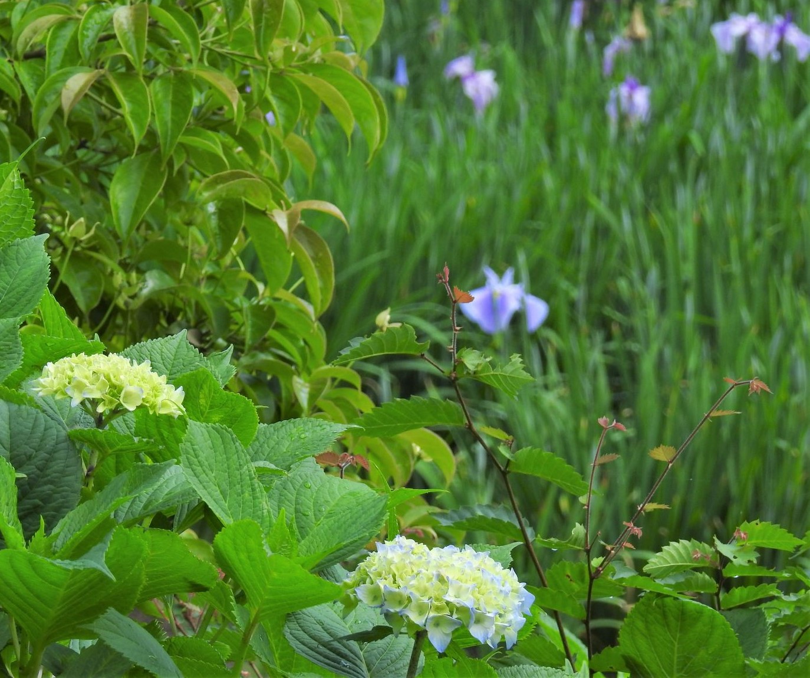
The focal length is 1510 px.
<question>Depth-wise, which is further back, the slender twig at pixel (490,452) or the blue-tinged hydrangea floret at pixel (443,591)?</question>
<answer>the slender twig</answer>
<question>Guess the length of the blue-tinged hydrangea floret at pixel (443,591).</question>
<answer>14 cm</answer>
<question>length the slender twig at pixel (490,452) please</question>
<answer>42 cm</answer>
